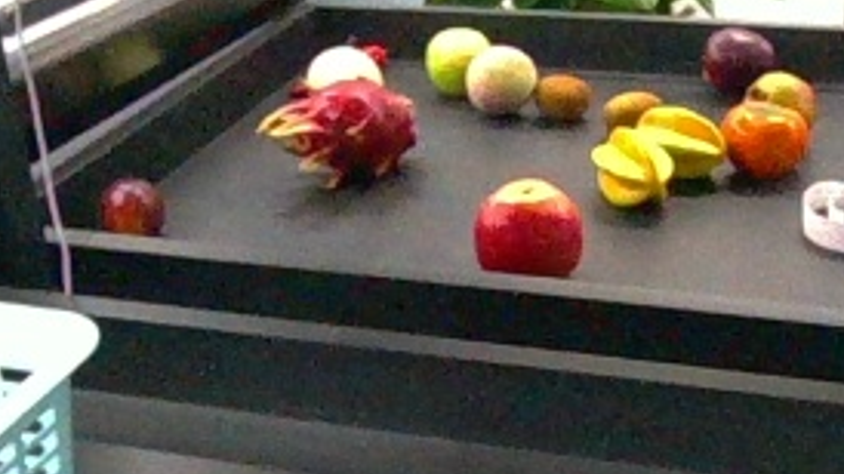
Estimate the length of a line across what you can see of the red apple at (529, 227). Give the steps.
Actual size ≈ 9.4 cm
Edges: (475, 227), (583, 227)
Size in the image = 583 - 475 = 108 px
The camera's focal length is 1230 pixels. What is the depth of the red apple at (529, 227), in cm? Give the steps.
Depth = focal length * actual size / size in the image = 1230 * 9.4 / 108 = 107.1 cm
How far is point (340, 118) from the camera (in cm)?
126.2
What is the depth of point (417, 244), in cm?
116.2
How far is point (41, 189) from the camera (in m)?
1.065
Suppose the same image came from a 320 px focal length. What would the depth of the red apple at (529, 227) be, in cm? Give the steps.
Depth = focal length * actual size / size in the image = 320 * 9.4 / 108 = 27.9 cm
